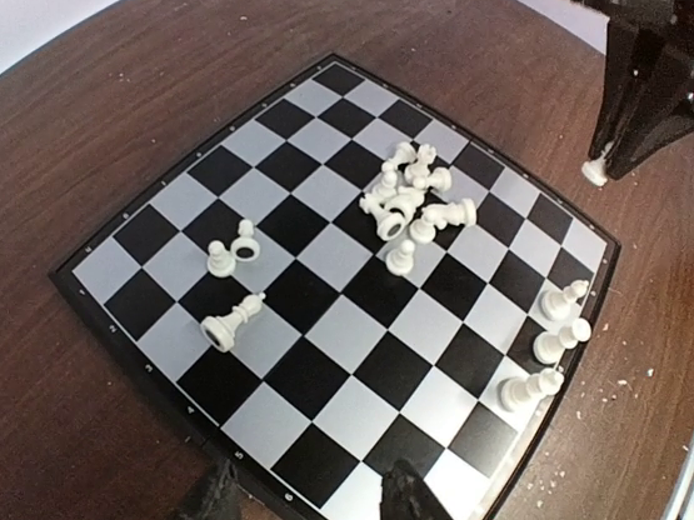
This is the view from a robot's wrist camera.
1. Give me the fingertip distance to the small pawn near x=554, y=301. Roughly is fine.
about 20 centimetres
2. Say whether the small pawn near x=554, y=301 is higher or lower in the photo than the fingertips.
higher
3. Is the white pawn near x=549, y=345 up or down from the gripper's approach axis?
down
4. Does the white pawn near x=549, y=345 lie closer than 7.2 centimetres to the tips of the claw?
no
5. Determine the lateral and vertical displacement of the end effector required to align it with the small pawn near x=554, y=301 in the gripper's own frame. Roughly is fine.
15 centimetres right; 3 centimetres down
